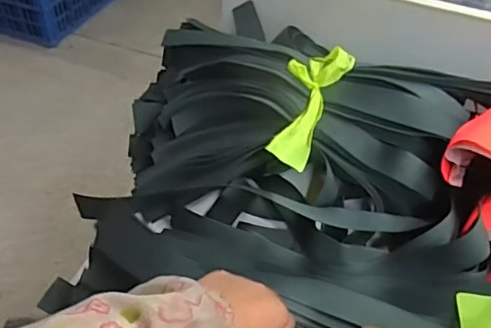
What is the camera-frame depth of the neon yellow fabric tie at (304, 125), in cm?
65.4
